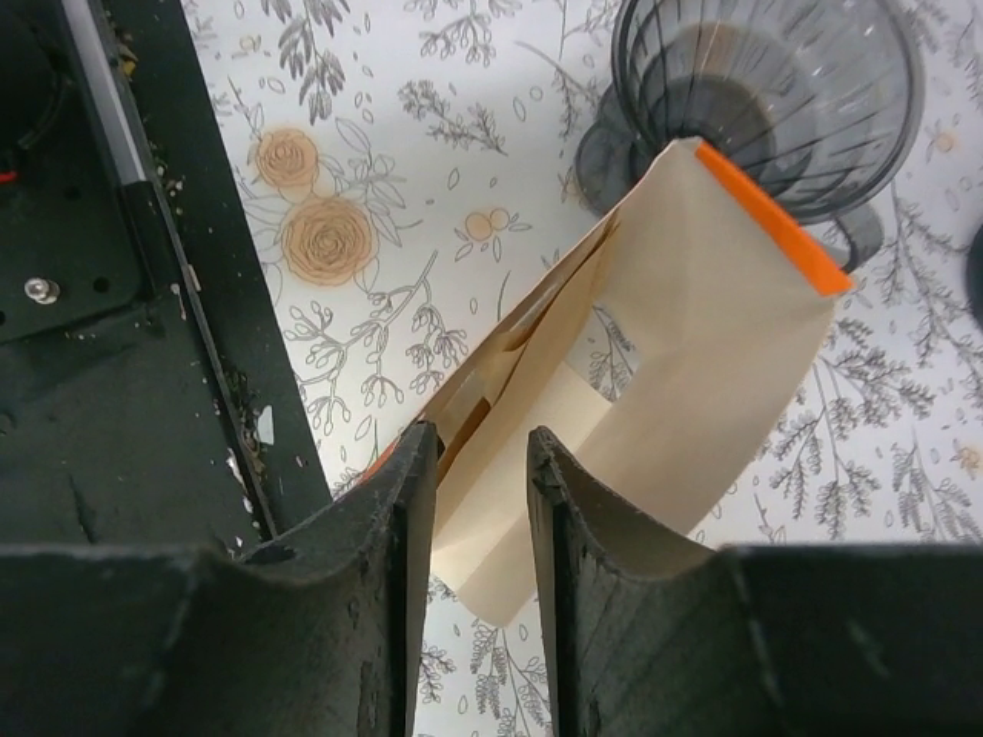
[request] How far do the arm's fingertips sit from the paper bag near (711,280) in meters? Roughly is fine.
[reply] 0.07 m
